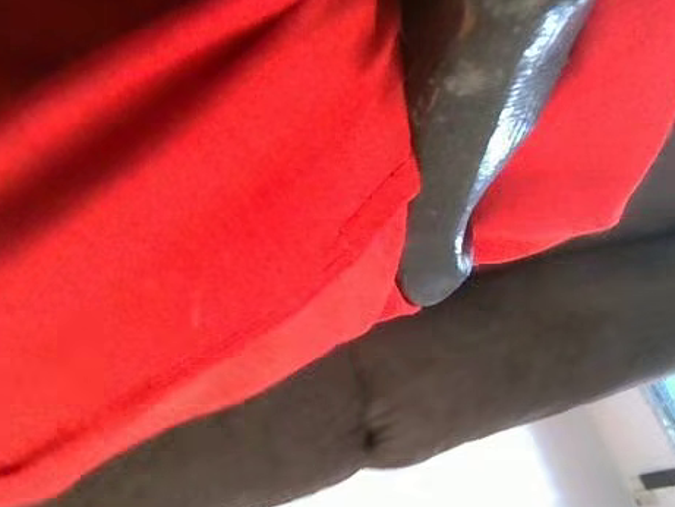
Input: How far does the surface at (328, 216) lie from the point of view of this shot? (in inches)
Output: 2.3 in
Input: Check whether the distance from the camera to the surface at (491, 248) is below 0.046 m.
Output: No
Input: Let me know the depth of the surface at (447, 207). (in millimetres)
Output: 70 mm
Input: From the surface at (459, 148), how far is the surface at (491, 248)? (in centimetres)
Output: 3.9 cm
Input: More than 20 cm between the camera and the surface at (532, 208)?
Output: No
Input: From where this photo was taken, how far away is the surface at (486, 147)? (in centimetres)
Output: 6.4 cm
